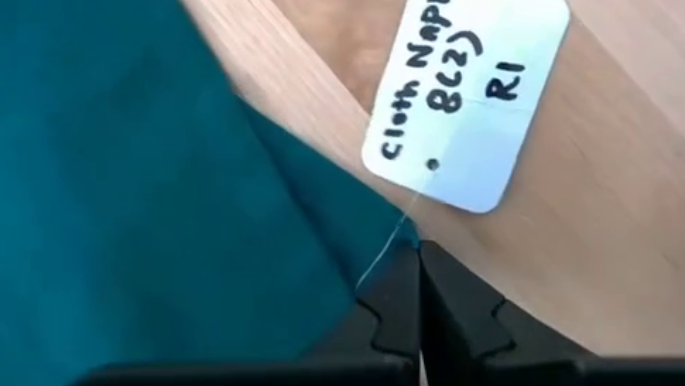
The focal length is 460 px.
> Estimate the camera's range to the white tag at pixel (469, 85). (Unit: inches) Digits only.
4.0
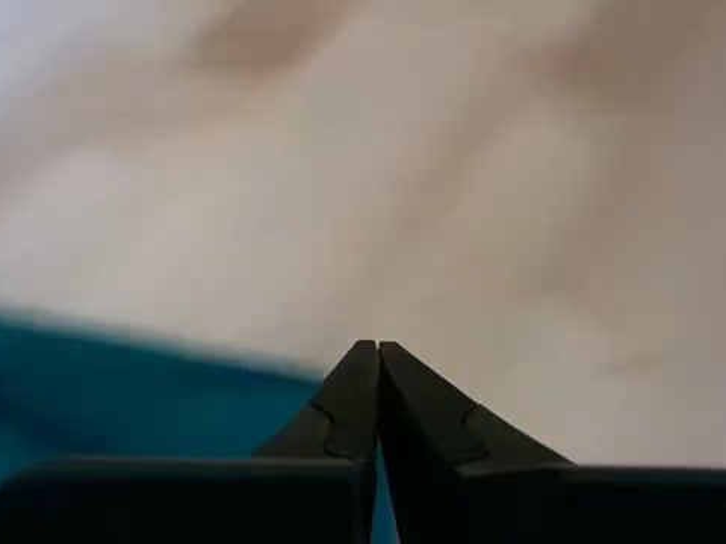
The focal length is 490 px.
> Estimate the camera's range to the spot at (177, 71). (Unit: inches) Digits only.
8.4
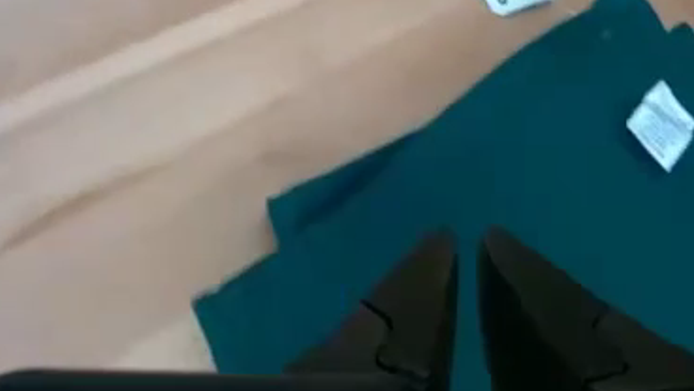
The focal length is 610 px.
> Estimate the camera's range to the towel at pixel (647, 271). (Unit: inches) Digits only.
9.1
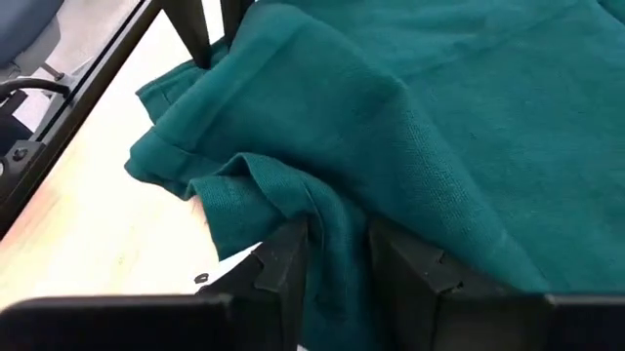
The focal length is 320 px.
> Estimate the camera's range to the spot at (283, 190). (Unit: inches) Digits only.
4.1
